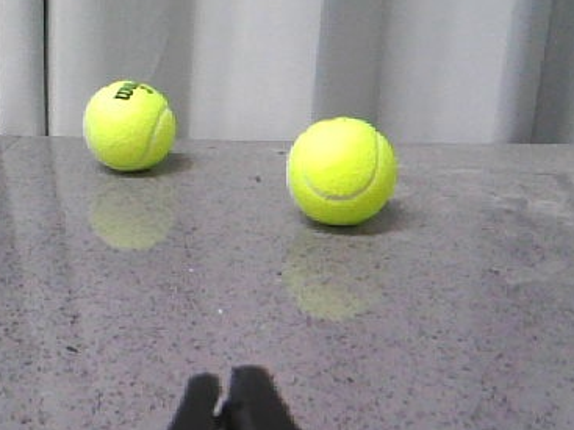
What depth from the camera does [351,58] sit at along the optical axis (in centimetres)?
67.2

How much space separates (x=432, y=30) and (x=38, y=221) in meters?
0.379

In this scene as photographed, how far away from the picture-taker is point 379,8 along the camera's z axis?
0.670 meters

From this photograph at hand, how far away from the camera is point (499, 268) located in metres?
0.437

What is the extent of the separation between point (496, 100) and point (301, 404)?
45.7cm

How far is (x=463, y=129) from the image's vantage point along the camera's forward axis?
2.292 ft

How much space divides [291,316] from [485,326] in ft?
0.297

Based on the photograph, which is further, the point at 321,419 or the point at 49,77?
the point at 49,77

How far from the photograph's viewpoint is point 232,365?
324 mm

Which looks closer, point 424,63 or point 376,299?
point 376,299

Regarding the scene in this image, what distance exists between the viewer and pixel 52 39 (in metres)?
0.643

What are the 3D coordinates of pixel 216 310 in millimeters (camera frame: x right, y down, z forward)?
(-34, 46, 370)

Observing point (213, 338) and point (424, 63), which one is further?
point (424, 63)

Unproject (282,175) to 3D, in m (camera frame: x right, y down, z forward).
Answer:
(-0.004, -0.029, 0.578)

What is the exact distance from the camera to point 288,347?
1.117ft

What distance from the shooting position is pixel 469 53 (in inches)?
26.54

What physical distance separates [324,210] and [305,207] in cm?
1.3
